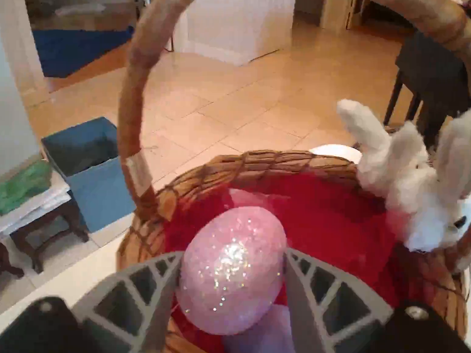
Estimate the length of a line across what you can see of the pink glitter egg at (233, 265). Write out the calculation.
True size: about 5.4 cm
Edge pixels: (219, 335), (246, 206)
Size in pixels = sqrt((246 - 219)^2 + (335 - 206)^2) = 132 px
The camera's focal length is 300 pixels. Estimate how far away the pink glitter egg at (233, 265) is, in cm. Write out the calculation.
Distance from the camera = focal length * true size / size in pixels = 300 * 5.4 / 132 = 12.3 cm
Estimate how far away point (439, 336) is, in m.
0.063
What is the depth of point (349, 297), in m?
0.089
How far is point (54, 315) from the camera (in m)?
0.072
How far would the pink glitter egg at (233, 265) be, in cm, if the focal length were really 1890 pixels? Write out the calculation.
Distance from the camera = focal length * true size / size in pixels = 1890 * 5.4 / 132 = 77.3 cm
